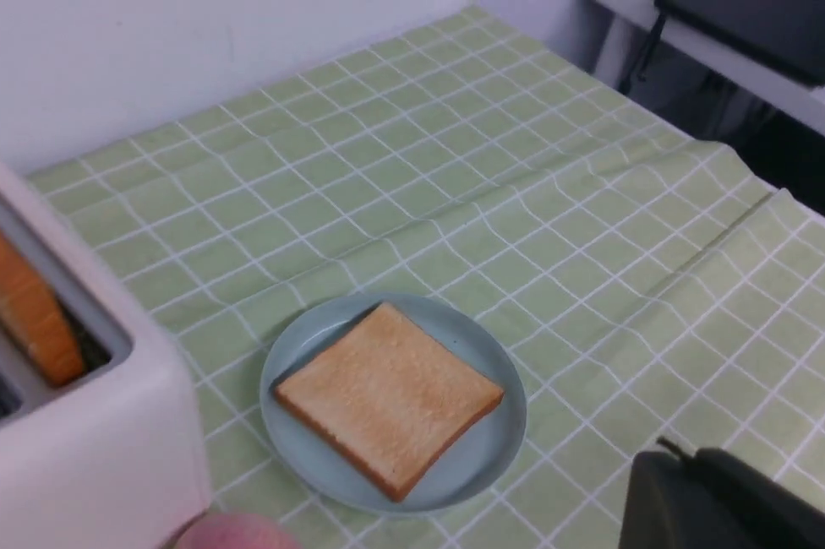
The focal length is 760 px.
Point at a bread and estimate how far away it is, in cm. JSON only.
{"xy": [389, 395], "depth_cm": 52.4}
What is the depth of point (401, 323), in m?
0.56
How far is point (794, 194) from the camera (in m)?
1.07
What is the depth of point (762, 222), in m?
0.73
